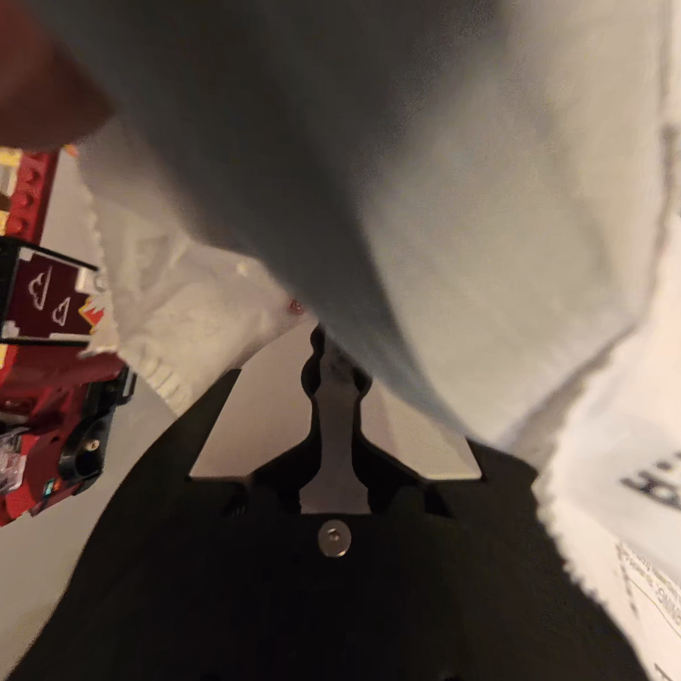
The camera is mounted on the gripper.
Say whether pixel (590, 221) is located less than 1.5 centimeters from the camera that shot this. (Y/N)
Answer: N
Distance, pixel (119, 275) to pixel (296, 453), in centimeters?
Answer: 5.9 centimeters
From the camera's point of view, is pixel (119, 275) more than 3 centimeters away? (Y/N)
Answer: Y
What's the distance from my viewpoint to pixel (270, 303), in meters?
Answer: 0.129 meters
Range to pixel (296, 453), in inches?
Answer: 2.7 inches
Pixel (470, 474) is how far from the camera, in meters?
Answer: 0.064 meters
